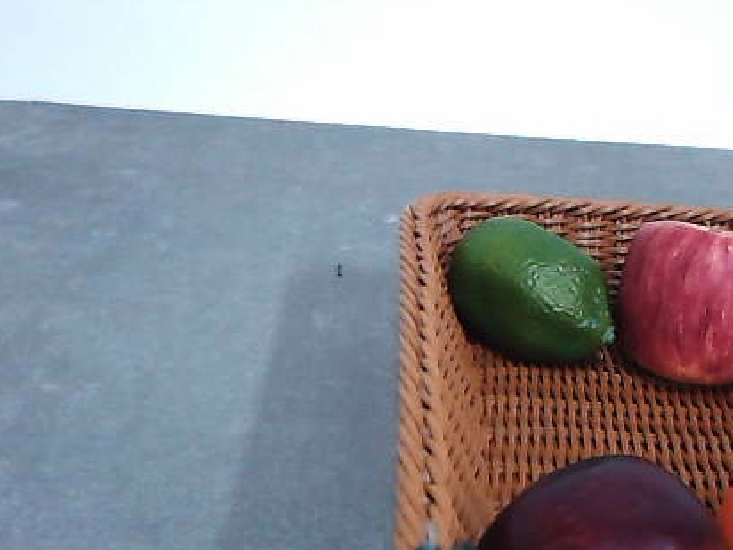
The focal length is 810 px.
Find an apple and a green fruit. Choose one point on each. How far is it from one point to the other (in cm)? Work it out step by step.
Apple: pixel (703, 291), depth ≈ 33.0 cm
Green fruit: pixel (529, 294), depth ≈ 34.9 cm
Gap in the image plane ≈ 6.9 cm
Depth gap = 34.9 − 33.0 = 1.9 cm
Distance = √(gap in the image plane² + depth gap²) = √(6.9² + 1.9²) = 7.2 cm
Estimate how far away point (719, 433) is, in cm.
34.3
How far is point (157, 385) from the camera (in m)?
0.359
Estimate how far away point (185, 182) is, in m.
0.562
